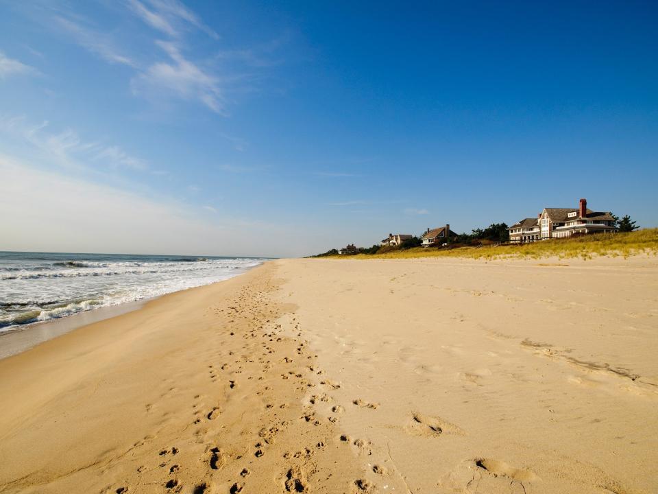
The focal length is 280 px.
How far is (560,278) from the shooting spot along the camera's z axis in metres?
10.2

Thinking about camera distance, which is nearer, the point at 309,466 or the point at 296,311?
the point at 309,466

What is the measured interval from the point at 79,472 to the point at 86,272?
33.8 metres

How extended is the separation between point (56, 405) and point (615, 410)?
6.89m

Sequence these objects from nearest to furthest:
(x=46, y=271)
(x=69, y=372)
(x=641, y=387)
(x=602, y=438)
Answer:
(x=602, y=438) < (x=641, y=387) < (x=69, y=372) < (x=46, y=271)

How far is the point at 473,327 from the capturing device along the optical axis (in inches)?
228

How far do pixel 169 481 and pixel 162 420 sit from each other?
3.83ft

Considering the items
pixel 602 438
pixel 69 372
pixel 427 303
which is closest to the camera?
pixel 602 438

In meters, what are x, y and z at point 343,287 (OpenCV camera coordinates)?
(0.63, 1.83, 12.70)

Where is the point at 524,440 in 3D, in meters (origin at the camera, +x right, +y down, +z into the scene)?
(1.79, 1.77, 2.59)

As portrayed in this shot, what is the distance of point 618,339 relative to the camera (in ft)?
14.7

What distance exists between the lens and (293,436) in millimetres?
3033

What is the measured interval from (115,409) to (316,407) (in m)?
2.76

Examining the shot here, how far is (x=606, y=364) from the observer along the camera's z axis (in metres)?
3.72

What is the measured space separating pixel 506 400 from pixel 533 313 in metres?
3.88

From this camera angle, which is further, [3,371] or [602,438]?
[3,371]

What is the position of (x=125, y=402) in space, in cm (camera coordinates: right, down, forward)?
(-290, 221, 402)

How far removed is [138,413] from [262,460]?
214cm

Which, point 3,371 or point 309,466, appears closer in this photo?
point 309,466

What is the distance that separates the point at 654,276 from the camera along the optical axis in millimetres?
9523

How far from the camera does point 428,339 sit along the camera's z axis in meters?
5.43

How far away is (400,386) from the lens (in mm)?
3812

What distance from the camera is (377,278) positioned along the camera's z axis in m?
15.1
